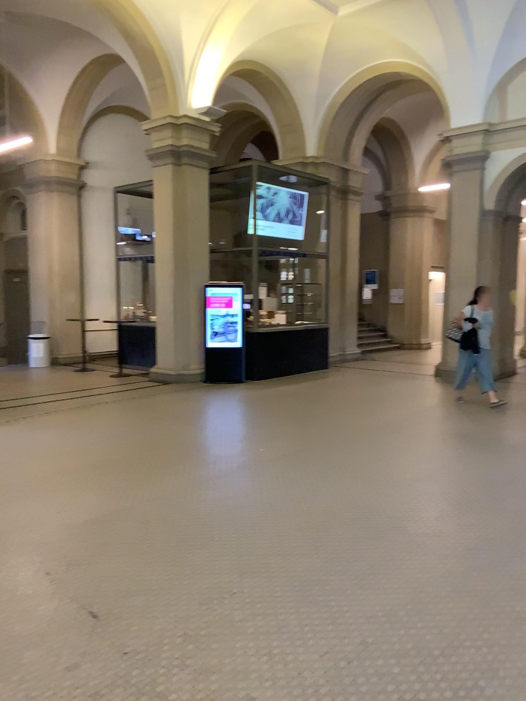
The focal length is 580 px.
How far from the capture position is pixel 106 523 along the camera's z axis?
4.03 m

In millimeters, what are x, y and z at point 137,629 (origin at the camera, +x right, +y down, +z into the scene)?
(-597, 1373, 2785)

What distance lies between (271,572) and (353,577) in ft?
1.54

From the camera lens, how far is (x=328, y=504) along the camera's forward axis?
174 inches

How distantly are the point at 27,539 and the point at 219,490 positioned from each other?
149 cm

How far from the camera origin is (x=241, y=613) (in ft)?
9.63

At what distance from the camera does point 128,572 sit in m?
3.35

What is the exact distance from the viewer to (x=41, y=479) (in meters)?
4.89

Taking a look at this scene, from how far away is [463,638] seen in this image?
272cm

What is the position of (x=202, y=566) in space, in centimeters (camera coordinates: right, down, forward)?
(-35, 132, 342)

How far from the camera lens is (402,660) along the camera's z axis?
2572mm

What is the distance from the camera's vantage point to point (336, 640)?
271 centimetres

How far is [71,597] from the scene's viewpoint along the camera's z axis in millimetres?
3074

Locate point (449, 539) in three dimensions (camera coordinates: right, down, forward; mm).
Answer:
(1223, 1284, 3803)
